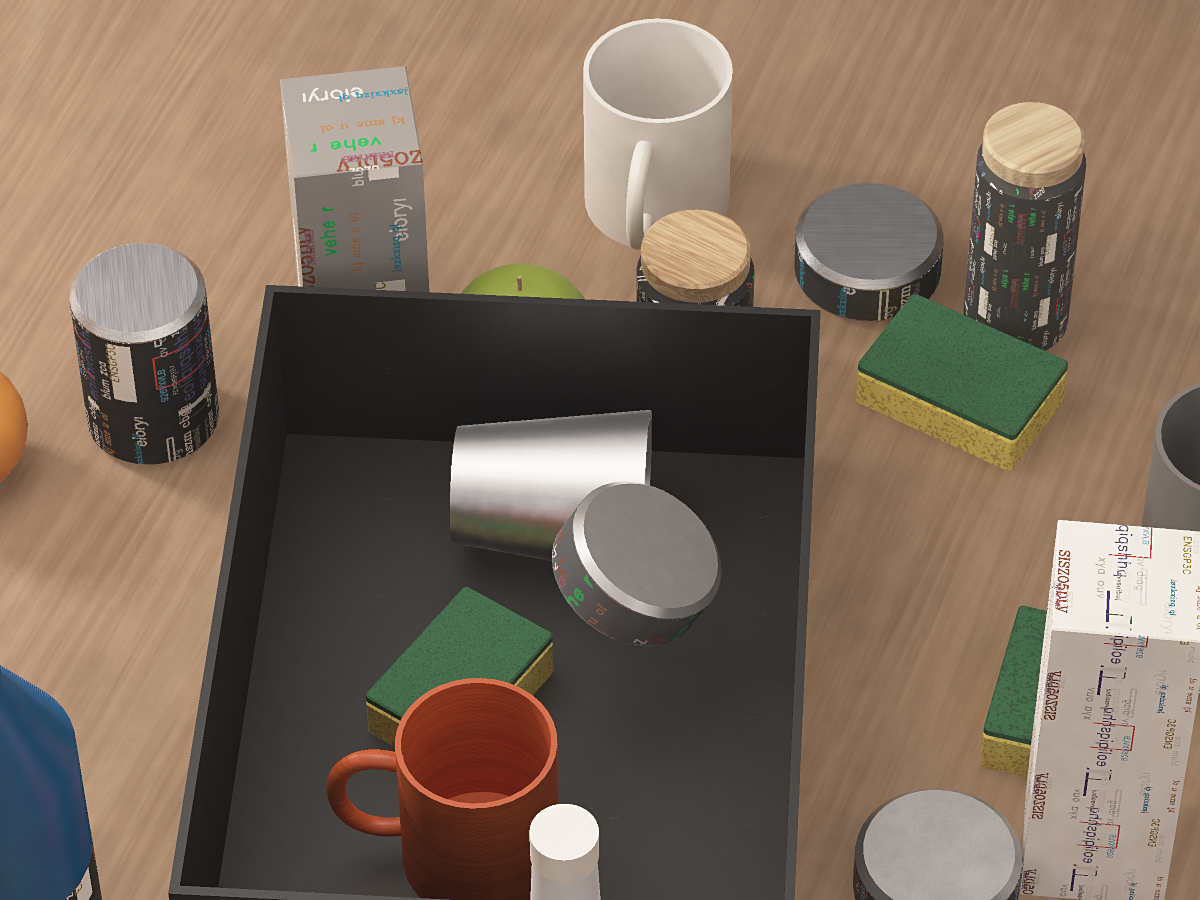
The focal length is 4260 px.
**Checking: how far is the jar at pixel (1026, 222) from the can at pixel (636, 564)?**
approx. 32 centimetres

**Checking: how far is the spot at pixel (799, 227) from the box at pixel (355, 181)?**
approx. 30 centimetres

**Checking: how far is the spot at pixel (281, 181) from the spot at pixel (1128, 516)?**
approx. 55 centimetres

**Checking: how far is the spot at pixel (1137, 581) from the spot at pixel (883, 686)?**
approx. 27 centimetres

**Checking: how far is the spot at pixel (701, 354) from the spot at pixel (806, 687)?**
approx. 19 centimetres

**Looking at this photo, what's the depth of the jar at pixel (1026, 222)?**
approx. 234 centimetres

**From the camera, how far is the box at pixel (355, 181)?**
approx. 227 centimetres

